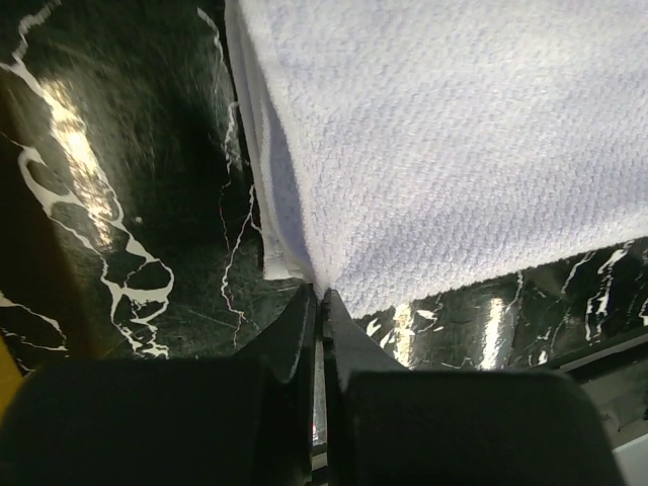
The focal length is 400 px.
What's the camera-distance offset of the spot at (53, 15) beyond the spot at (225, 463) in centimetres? 8.5
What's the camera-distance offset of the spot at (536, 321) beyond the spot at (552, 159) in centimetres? 9.7
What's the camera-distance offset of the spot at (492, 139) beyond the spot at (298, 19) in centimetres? 2.8
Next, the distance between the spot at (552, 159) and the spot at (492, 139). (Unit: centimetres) 3.1
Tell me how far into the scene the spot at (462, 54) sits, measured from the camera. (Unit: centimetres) 13.9
